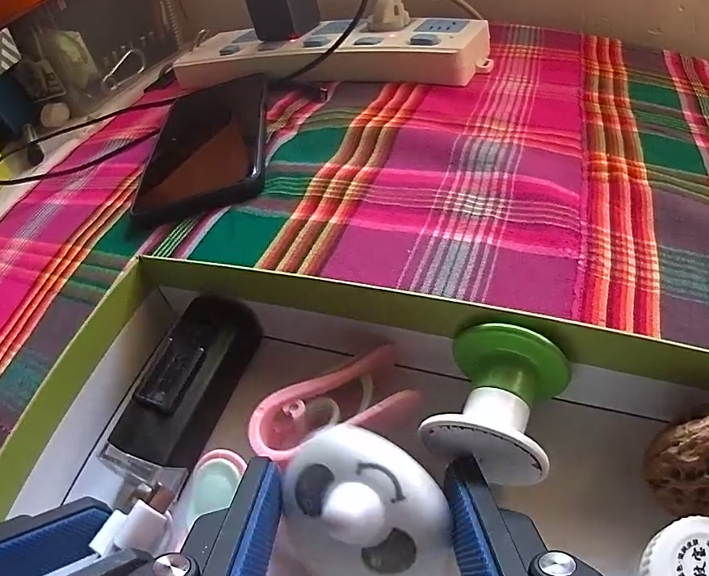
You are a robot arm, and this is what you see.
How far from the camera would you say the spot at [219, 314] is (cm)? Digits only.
15.9
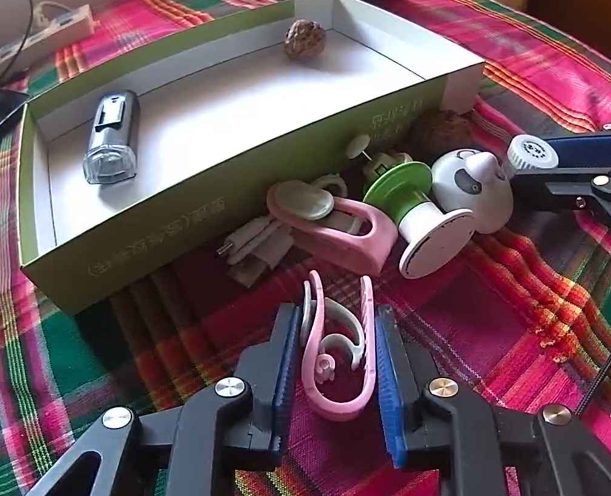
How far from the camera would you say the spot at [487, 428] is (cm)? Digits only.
6.2
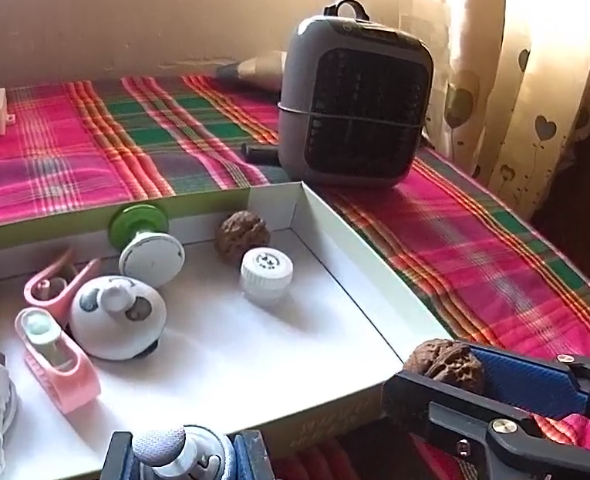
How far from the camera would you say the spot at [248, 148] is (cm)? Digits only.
39.3
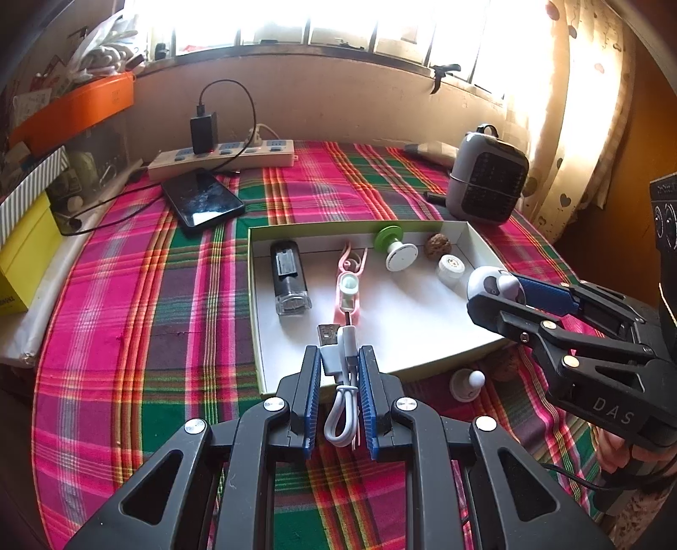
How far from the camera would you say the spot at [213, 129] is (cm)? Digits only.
32.9
